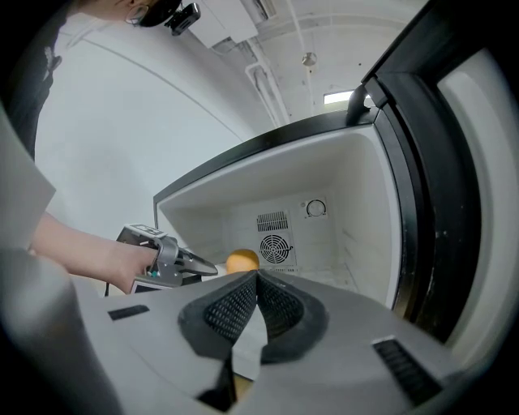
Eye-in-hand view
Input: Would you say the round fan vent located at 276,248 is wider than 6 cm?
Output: Yes
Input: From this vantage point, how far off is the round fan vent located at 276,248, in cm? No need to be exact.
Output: Roughly 31 cm.
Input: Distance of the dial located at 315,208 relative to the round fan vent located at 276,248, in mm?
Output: Estimated: 143 mm.
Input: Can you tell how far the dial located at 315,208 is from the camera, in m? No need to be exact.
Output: It's about 0.27 m away.
